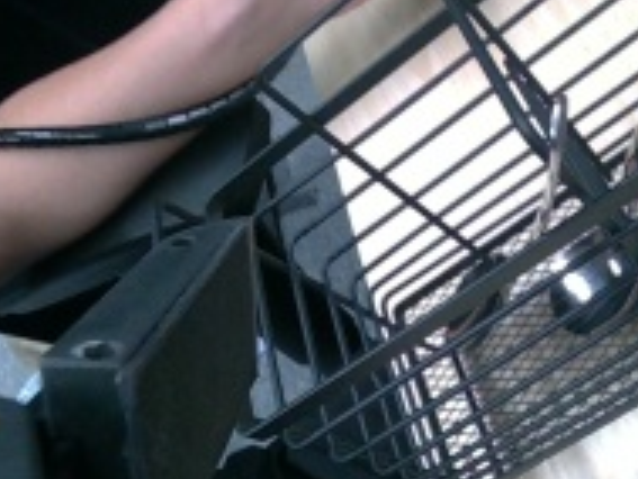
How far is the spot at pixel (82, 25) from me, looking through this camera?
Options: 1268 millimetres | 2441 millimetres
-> 1268 millimetres
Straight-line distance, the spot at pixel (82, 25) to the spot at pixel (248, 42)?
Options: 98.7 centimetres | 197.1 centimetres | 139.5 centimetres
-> 98.7 centimetres
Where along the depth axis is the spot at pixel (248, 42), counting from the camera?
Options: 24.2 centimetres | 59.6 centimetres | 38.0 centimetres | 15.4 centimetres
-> 38.0 centimetres
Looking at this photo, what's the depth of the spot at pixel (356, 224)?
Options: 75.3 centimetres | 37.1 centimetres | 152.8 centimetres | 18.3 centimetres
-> 37.1 centimetres
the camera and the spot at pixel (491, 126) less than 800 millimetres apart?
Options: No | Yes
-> Yes
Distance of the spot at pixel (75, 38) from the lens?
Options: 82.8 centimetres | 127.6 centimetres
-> 127.6 centimetres
